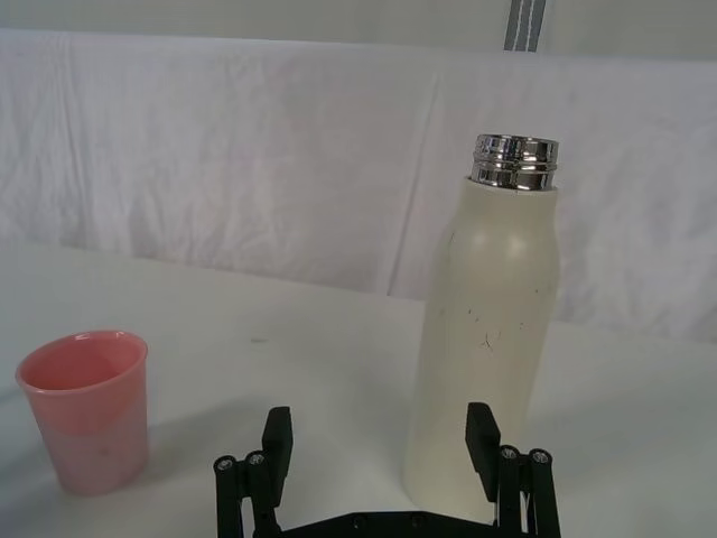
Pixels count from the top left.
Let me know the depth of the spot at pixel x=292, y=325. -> 49 centimeters.
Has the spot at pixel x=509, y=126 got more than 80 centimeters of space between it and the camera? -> No.
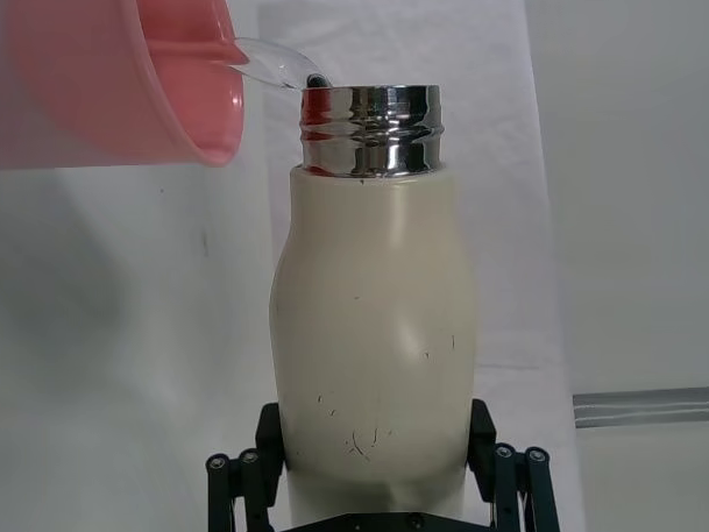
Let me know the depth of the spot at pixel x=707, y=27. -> 70 centimeters.
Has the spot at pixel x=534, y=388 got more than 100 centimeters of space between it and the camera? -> No.
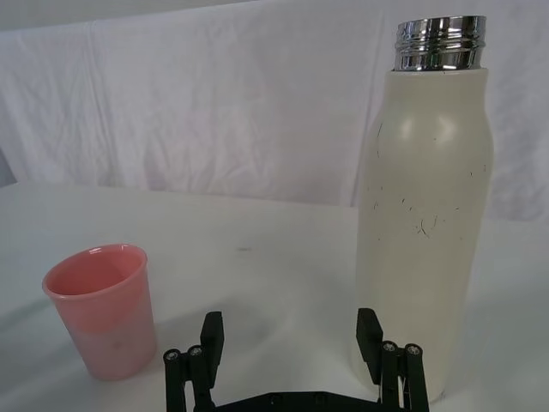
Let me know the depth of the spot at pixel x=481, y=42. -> 15 centimeters.
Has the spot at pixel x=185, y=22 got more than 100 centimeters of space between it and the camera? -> No.
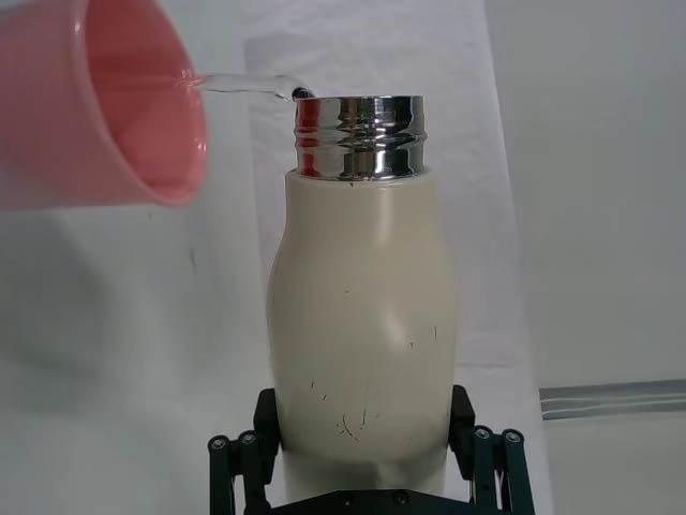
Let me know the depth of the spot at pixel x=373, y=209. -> 12 centimeters.
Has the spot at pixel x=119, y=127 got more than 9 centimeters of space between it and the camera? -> Yes.
